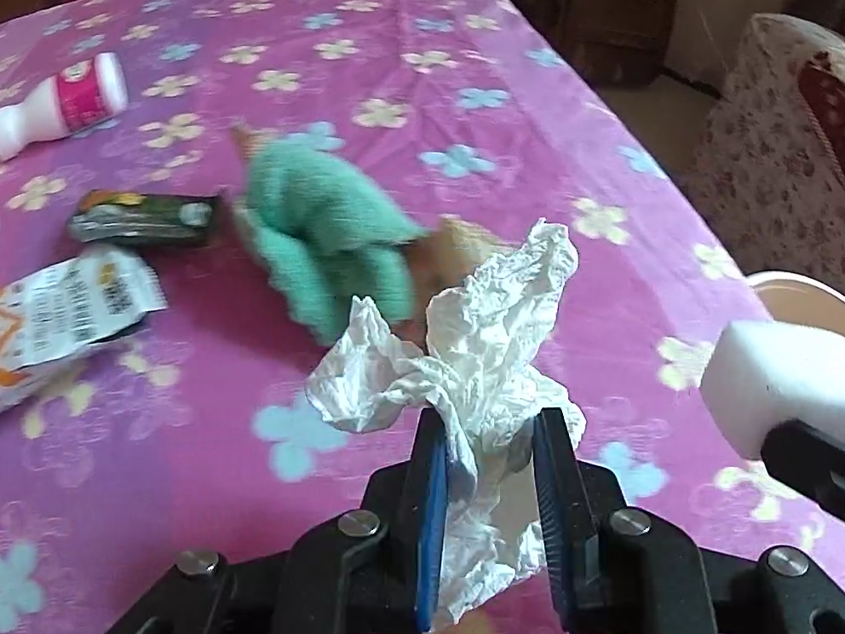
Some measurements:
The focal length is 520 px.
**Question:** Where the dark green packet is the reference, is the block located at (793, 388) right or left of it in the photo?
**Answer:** right

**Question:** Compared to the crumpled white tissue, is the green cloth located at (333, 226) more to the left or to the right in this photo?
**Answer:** left

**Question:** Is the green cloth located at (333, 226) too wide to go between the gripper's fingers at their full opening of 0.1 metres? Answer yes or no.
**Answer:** no

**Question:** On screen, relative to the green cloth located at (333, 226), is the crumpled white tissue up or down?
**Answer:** down

